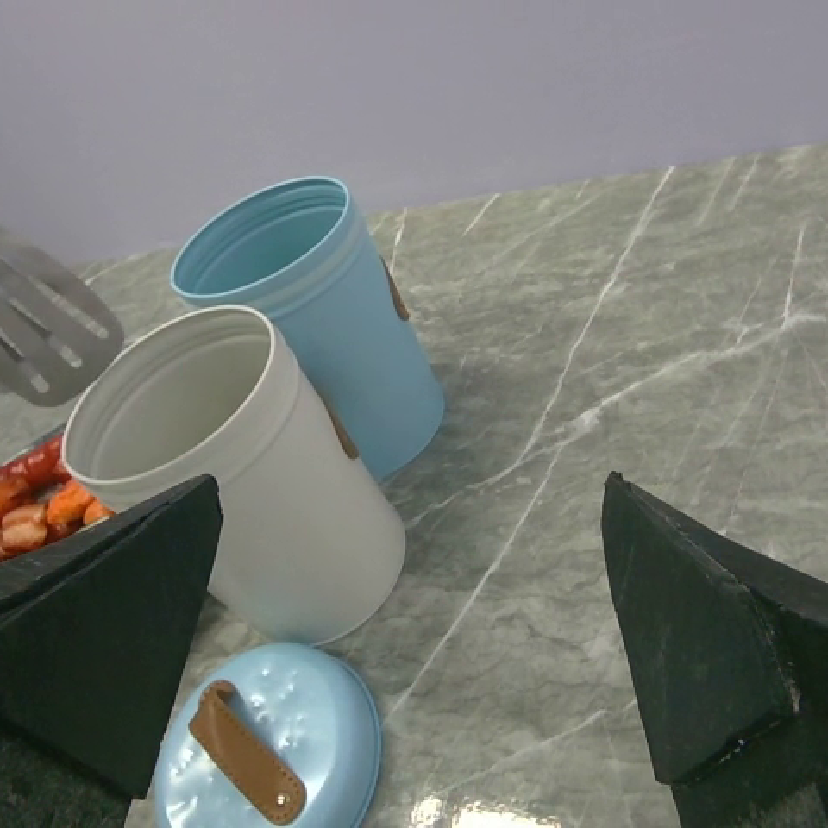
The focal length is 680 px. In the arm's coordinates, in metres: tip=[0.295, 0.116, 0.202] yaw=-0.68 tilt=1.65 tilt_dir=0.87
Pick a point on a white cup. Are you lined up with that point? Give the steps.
White cup: pixel (237, 466)
Spot straight below the gripper: (582, 768)
Error right in the picture ≈ -0.100 m
Error up in the picture ≈ 0.082 m
Picture right, in the arm's axes = (cos(yaw), sin(yaw)) = (cos(-0.68), sin(-0.68)) = (0.778, -0.629)
Picture up, in the arm's axes = (-sin(yaw), cos(yaw)) = (0.629, 0.778)
Move = error right * picture right + error up * picture up = -0.100 * (0.778, -0.629) + 0.082 * (0.629, 0.778) = (-0.026, 0.127) m
Goal = tip + move = (0.295, 0.116) + (-0.026, 0.127) = (0.269, 0.243) m
Length of the move = sqrt((-0.026)^2 + 0.127^2) = 0.130 m
Lined up (within 0.02 m)? 0.130 >= 0.02, so no
